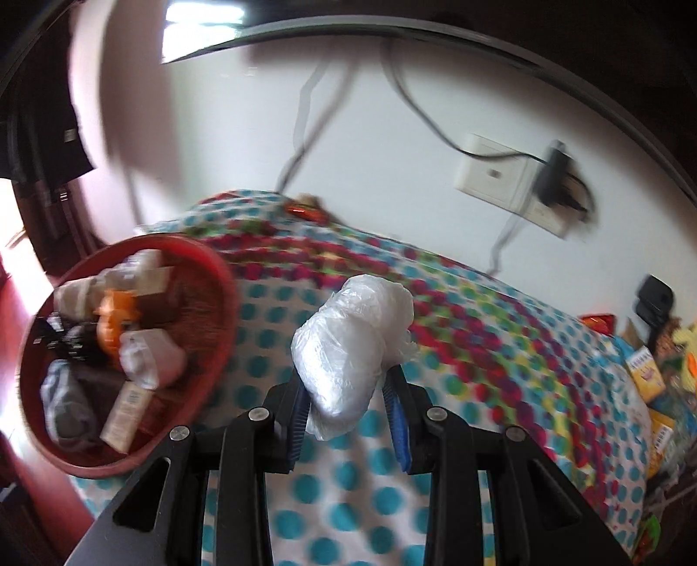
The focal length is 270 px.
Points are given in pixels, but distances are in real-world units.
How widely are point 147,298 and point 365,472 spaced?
0.265 meters

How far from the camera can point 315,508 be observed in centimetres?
15.3

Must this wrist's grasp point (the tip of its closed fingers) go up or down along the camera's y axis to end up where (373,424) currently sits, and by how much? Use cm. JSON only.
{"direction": "down", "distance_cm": 7.3}

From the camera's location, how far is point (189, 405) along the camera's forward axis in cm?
16.1

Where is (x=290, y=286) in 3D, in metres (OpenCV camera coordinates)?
(-0.068, -0.011, 0.319)

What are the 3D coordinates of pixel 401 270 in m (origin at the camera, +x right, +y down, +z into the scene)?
(0.076, -0.036, 0.374)

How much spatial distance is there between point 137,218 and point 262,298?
0.897 metres

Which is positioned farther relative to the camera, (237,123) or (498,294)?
(237,123)

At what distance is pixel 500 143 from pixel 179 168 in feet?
2.254

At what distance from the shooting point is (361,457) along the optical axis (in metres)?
0.187

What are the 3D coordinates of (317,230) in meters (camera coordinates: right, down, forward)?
(-0.048, -0.104, 0.419)

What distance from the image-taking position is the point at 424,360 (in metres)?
0.268

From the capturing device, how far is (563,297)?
34.8 cm

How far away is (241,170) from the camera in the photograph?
46.4cm

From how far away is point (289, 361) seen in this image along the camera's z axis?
0.244 metres

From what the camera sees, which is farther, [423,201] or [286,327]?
[423,201]

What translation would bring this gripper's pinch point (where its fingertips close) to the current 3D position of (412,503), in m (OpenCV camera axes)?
(0.050, 0.127, 0.031)

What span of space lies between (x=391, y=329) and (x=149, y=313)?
26.7 centimetres

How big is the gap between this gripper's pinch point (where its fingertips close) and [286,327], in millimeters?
157

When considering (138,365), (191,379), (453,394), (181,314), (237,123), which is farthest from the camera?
(237,123)

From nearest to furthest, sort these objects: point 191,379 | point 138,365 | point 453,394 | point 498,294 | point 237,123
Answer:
point 138,365 → point 191,379 → point 453,394 → point 498,294 → point 237,123

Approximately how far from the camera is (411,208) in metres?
0.388

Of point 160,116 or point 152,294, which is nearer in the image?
point 152,294

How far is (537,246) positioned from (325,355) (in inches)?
15.36

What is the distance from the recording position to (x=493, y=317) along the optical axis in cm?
32.9

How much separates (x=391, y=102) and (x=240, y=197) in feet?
0.978

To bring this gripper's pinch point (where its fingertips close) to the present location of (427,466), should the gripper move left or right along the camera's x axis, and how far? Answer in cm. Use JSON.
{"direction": "right", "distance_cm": 2.2}
